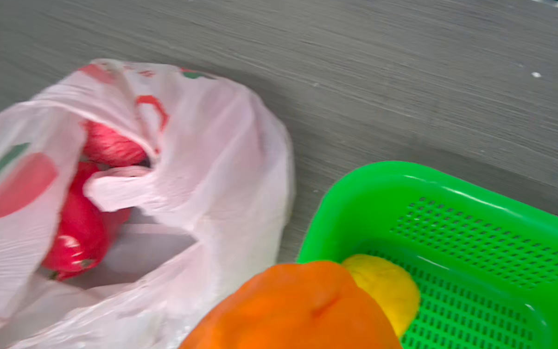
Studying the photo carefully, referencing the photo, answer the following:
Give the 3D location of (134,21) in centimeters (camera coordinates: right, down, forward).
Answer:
(-18.6, -18.4, 43.0)

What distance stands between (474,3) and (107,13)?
18.89 inches

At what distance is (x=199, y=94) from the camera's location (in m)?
0.253

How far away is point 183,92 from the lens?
0.252m

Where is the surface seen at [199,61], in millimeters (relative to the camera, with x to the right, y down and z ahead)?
(-96, -127, 398)

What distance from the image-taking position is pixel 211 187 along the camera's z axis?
0.214 metres

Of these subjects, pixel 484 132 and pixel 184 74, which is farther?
pixel 484 132

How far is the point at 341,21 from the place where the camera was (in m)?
0.401

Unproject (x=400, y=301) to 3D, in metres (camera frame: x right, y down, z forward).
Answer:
(0.091, 0.089, 0.222)

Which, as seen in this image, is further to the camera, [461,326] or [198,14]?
[198,14]

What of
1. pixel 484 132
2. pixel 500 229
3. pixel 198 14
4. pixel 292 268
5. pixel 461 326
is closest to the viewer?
pixel 292 268

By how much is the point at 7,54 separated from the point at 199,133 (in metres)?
0.368

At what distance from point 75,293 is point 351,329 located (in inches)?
10.46

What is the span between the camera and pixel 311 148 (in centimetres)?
34.4

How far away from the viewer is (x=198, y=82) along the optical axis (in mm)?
265

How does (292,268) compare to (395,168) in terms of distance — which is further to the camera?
(395,168)

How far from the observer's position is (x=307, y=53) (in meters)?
0.388

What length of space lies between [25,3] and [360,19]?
1.474 feet

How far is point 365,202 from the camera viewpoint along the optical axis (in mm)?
241

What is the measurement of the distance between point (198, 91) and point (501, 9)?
39.7 cm

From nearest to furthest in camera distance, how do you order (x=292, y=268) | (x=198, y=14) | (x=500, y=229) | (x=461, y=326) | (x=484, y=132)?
(x=292, y=268)
(x=500, y=229)
(x=461, y=326)
(x=484, y=132)
(x=198, y=14)

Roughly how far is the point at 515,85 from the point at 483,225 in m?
0.218

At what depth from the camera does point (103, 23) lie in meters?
0.433
